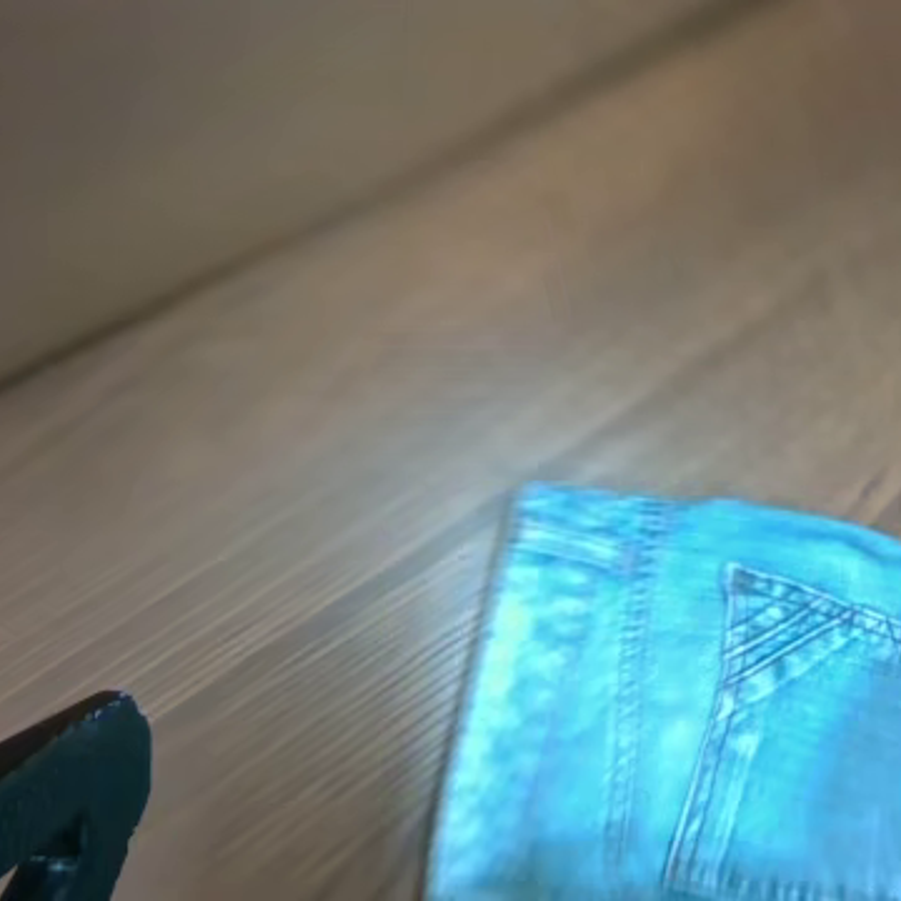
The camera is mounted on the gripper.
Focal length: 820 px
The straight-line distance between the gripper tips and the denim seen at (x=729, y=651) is 279 millimetres.
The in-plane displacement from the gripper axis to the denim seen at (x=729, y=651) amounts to 83 millimetres right and 163 millimetres down.
